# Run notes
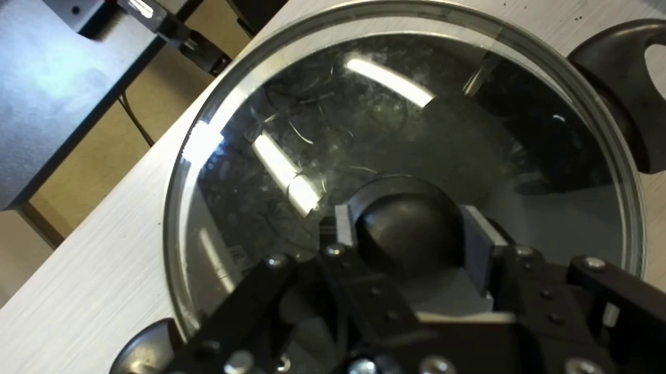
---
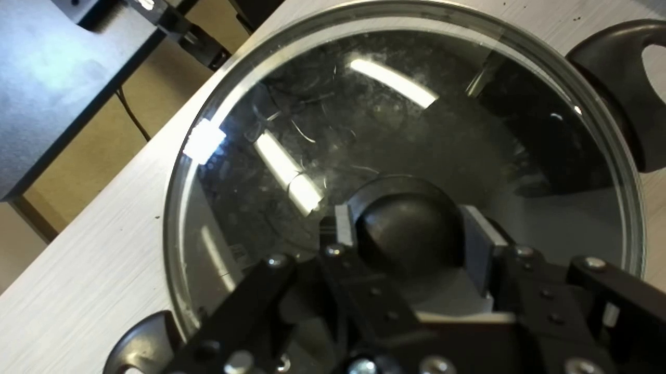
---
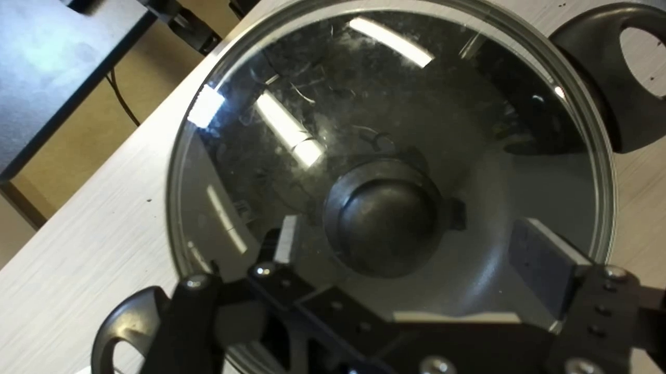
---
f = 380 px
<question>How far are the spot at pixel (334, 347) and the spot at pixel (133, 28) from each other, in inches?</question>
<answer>Roughly 12.1 inches in a straight line.</answer>
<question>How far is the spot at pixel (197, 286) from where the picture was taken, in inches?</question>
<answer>I'd say 4.1 inches.</answer>
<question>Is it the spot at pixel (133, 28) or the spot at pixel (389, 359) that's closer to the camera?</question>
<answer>The closer one is the spot at pixel (389, 359).</answer>
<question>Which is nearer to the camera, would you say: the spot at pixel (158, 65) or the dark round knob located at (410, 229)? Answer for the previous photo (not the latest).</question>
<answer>That's the dark round knob located at (410, 229).</answer>
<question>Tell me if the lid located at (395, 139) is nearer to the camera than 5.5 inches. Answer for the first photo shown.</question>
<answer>No</answer>
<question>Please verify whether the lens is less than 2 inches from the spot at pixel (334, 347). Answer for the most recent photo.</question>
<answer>No</answer>
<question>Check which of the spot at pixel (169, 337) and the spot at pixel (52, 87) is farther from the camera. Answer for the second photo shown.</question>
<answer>The spot at pixel (52, 87) lies farther out.</answer>
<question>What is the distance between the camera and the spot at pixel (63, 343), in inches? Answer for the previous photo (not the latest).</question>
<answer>Close to 13.4 inches.</answer>
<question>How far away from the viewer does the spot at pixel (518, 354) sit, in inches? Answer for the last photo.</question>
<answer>I'd say 3.4 inches.</answer>
